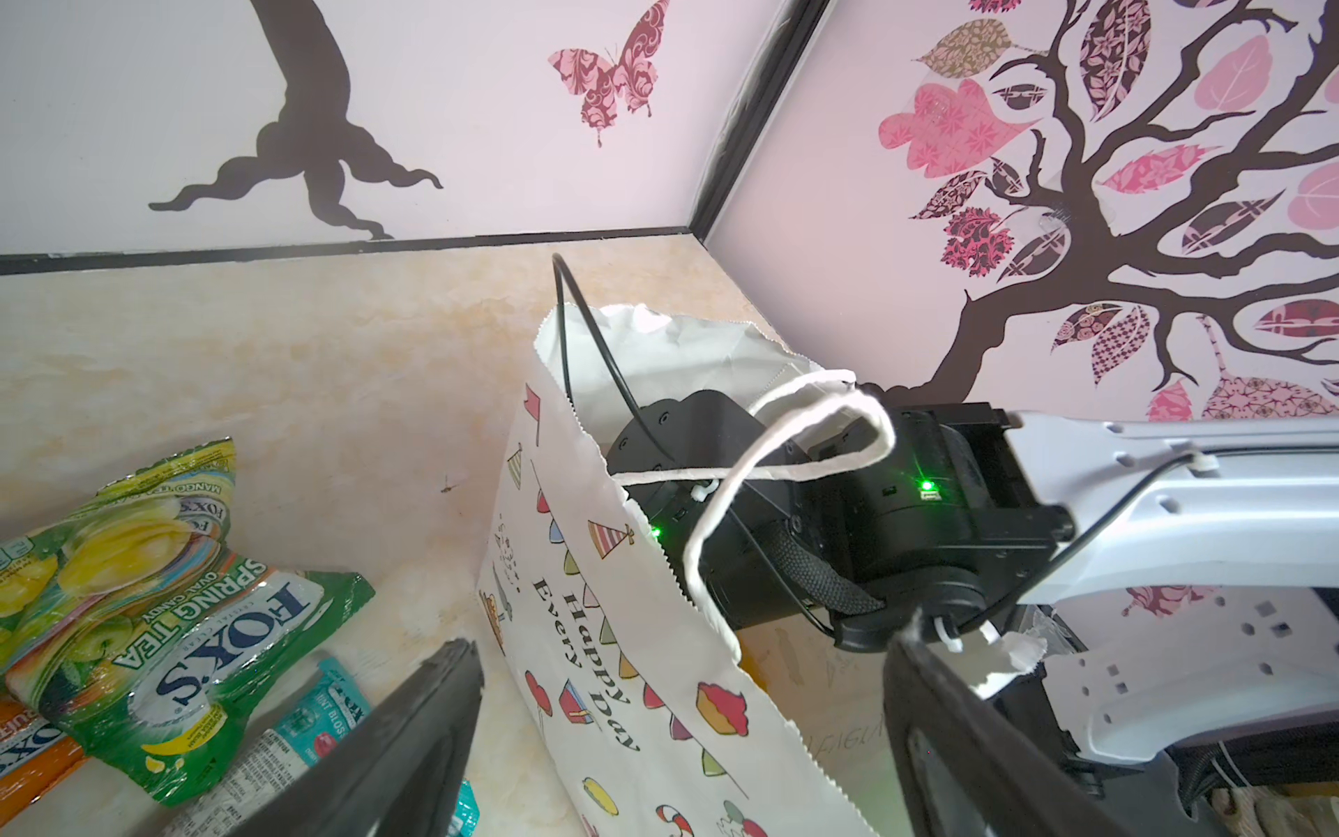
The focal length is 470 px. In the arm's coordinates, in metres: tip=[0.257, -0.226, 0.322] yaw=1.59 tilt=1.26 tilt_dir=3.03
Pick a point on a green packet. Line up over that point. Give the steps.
Green packet: pixel (150, 629)
Where the gripper would land: (481, 817)
Offset right in the picture ~ -0.195 m
Offset up in the picture ~ 0.065 m
Picture right, in the arm's axes = (cos(yaw), sin(yaw)) = (cos(1.59), sin(1.59)) = (-0.019, 1.000)
Picture up, in the arm's axes = (-sin(yaw), cos(yaw)) = (-1.000, -0.019)
Move = offset right * picture right + offset up * picture up = -0.195 * (-0.019, 1.000) + 0.065 * (-1.000, -0.019) = (-0.061, -0.196) m
New position = tip + move = (0.257, -0.226) + (-0.061, -0.196) = (0.196, -0.422) m
Distance to move = sqrt((-0.061)**2 + (-0.196)**2) = 0.205 m
Lined up before moving (within 0.02 m)? 0.205 >= 0.02, so no
